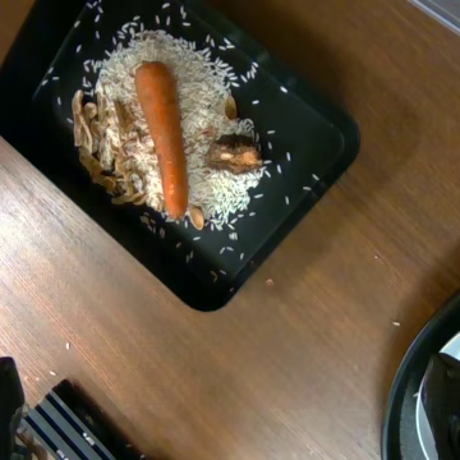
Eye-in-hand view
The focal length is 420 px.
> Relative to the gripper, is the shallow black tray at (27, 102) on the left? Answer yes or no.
Yes
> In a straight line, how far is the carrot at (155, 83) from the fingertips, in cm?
Around 27.4 centimetres
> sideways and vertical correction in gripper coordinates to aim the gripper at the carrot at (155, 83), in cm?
5.5 centimetres left and 3.4 centimetres up
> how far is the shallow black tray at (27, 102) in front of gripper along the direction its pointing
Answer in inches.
Around 12.7 inches
